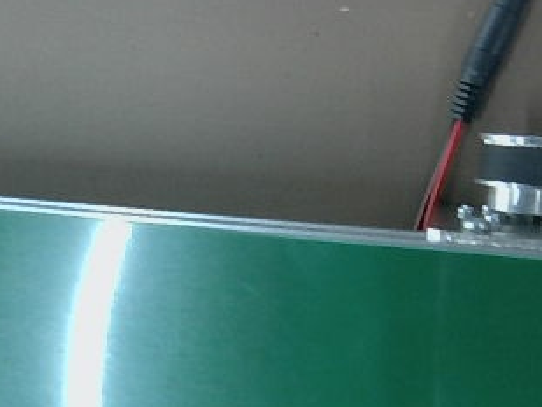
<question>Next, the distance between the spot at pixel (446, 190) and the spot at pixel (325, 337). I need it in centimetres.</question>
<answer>approx. 8.1 cm</answer>
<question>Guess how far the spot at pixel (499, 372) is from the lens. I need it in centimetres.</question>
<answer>approx. 20.5 cm</answer>
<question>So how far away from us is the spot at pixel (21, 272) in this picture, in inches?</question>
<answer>approx. 9.1 in</answer>
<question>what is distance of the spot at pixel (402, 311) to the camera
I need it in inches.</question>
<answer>approx. 8.2 in</answer>
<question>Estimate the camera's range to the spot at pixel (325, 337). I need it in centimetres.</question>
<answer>approx. 21.5 cm</answer>
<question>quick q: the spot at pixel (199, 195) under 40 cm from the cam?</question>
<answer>yep</answer>
